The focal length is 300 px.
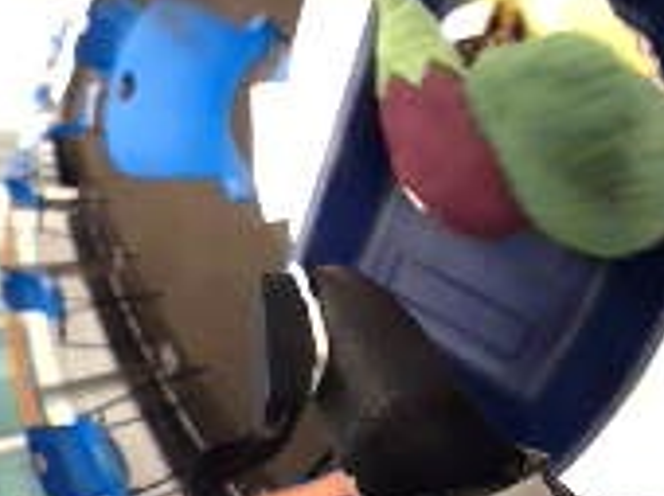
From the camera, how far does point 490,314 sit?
256mm

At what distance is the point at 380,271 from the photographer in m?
0.305

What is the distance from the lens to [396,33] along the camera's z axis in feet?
0.568

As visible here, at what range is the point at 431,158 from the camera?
0.632 ft

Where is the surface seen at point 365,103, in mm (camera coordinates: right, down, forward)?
(29, -106, 217)

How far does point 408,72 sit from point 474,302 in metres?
0.191

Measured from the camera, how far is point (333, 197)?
234 millimetres

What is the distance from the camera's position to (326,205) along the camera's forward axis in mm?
230

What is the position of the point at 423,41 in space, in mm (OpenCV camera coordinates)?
(67, -126, 170)

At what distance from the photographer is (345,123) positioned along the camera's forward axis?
0.211 m

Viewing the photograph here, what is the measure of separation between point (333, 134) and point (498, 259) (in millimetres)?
170

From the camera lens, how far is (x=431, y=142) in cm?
18.8

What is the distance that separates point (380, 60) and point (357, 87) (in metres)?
0.026

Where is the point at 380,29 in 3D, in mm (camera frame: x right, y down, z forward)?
(43, -144, 179)

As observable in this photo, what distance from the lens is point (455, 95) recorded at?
0.169 metres
